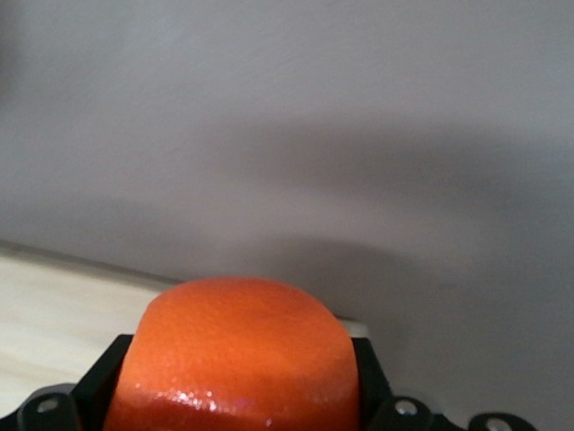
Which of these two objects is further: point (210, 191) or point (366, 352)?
point (210, 191)

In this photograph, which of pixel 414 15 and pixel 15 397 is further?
pixel 15 397

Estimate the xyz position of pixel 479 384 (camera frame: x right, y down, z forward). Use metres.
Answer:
(0.100, 0.088, 0.252)

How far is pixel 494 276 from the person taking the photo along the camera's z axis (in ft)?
0.780

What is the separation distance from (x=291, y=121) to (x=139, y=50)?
0.081m

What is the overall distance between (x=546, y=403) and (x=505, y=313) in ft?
0.183

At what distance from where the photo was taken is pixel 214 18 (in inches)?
8.47

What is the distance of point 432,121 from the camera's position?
22.1cm

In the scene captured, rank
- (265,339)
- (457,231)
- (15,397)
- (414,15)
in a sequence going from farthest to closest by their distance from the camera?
(15,397)
(457,231)
(414,15)
(265,339)

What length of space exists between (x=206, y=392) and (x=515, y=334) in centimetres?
18.6

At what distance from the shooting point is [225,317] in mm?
133

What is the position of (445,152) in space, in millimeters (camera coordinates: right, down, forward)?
(75, -30, 224)

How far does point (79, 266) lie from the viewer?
0.244 meters

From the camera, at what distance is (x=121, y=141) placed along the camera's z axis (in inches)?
9.12

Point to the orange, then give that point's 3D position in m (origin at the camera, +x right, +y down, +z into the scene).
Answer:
(234, 385), at (-0.013, 0.042, 0.119)

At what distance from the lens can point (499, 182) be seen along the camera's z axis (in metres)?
0.226

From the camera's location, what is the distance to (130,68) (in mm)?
223

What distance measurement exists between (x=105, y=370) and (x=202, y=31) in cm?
15.5
